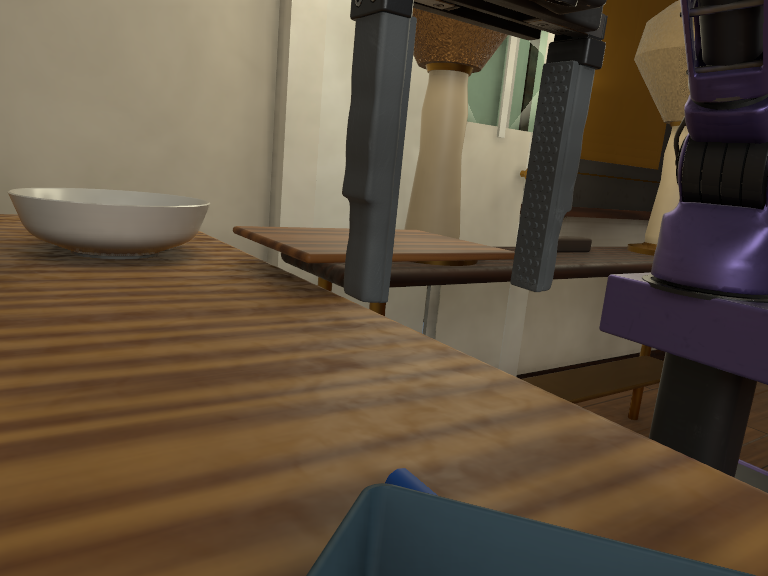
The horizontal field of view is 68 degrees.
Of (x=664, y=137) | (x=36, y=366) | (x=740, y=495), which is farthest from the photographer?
(x=664, y=137)

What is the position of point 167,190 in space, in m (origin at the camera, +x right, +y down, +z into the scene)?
(-0.652, -0.294, 1.710)

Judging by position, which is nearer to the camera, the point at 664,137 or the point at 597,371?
the point at 597,371

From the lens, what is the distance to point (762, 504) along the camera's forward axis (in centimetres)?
29.6

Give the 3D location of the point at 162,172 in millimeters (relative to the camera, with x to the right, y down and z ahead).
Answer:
(-660, -344, 1691)

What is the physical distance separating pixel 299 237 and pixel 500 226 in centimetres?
170.6

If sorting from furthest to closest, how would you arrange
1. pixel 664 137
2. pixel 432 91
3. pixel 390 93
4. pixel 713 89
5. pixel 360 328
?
pixel 664 137
pixel 432 91
pixel 713 89
pixel 360 328
pixel 390 93

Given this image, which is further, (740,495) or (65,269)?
(65,269)

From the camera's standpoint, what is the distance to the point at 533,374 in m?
2.877

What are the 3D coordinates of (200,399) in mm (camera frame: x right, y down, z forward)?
(-116, 71, 360)

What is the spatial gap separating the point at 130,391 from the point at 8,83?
57.44 inches

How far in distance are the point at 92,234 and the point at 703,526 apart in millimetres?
706

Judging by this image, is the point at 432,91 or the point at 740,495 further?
the point at 432,91

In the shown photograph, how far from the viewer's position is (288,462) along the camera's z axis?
0.967ft

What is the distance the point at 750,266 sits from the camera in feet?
2.119

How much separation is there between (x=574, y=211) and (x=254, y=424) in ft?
8.317

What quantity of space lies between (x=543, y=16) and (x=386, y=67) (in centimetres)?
7.0

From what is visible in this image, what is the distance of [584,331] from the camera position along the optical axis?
3059 mm

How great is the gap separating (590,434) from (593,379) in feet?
6.232

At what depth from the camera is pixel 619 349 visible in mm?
3289

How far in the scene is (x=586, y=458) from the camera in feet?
1.079

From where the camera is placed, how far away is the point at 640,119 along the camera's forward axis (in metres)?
2.814

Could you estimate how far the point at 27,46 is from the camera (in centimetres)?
144.6
